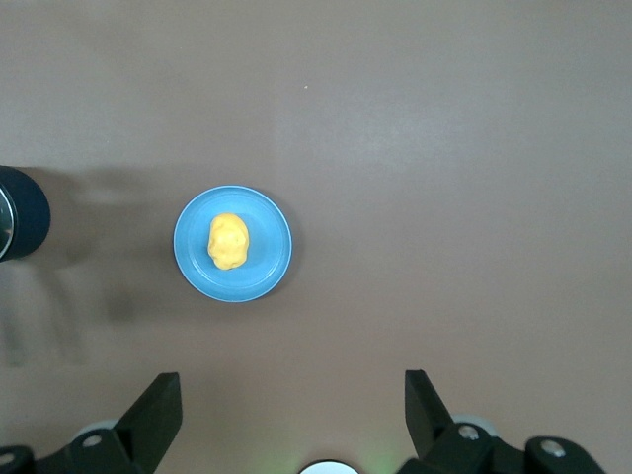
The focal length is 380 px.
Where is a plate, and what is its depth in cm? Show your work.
Pixel: (242, 283)
Opposite edges: (174, 243), (291, 243)
Size in pixels = 291 - 174 = 117 px
Real size ≈ 19.8 cm
Distance = focal length * real size / size in pixels = 380 * 19.8 / 117 = 64.3 cm
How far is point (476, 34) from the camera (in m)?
0.615
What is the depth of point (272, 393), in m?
0.710
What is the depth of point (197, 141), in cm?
64.3
